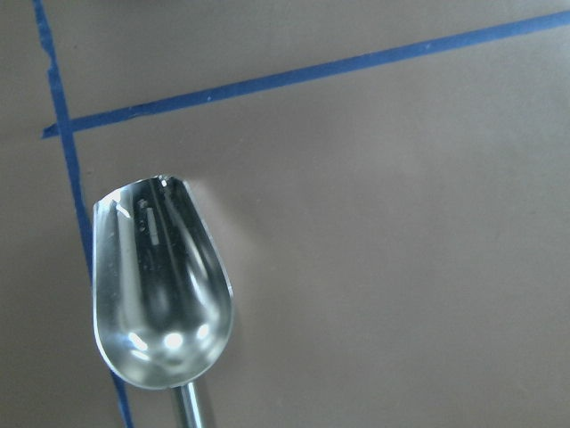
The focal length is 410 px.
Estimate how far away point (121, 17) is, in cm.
31.4
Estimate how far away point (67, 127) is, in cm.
31.9
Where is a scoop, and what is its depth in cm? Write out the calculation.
Pixel: (163, 300)
Edge pixels: (162, 176), (162, 388)
Size in pixels = 388 - 176 = 212 px
Real size ≈ 15.8 cm
Distance = focal length · real size / size in pixels = 410 · 15.8 / 212 = 30.6 cm
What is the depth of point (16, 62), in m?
0.318
